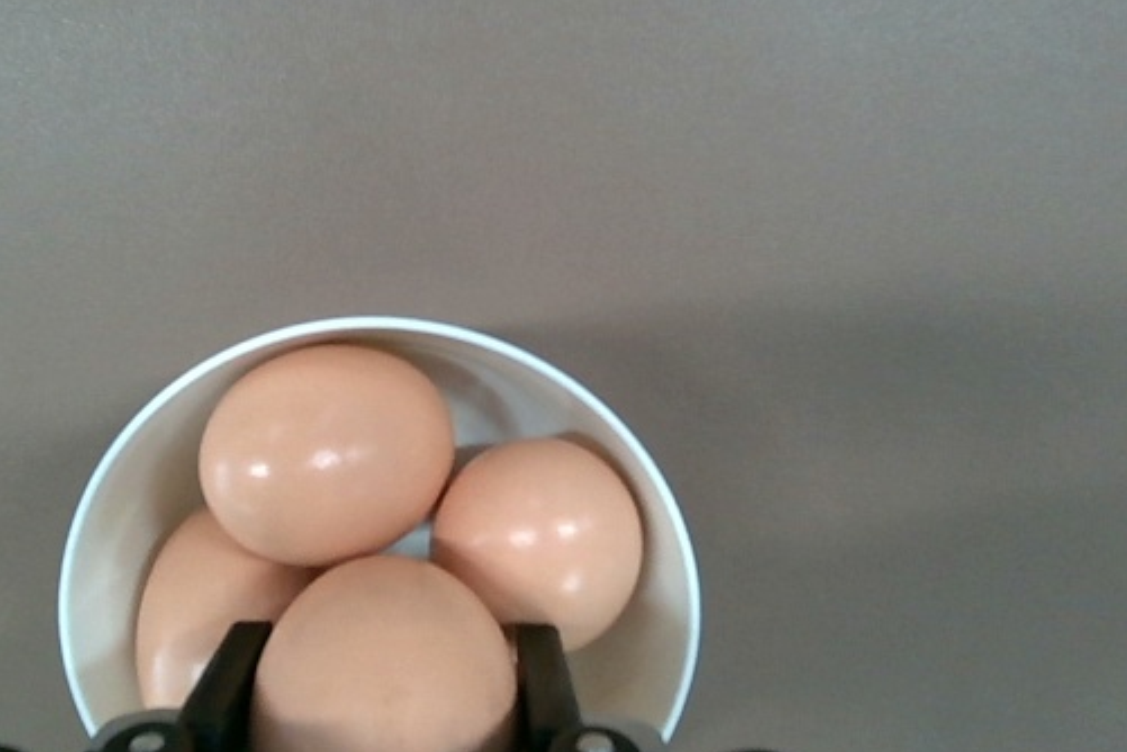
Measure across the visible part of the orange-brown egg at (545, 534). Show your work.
True span ≈ 4.0 cm
Opposite edges: (469, 466), (625, 605)
Apparent span = √((625 - 469)² + (605 - 466)²) = 209 px
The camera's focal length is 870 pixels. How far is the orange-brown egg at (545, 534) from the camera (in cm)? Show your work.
Distance from the camera = focal length × true span / apparent span = 870 × 4.0 / 209 = 16.7 cm
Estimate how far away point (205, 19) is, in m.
0.186
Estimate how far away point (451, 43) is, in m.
0.188
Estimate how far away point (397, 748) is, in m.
0.124
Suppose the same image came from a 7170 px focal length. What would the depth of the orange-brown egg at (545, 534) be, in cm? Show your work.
Distance from the camera = focal length × true span / apparent span = 7170 × 4.0 / 209 = 137.2 cm
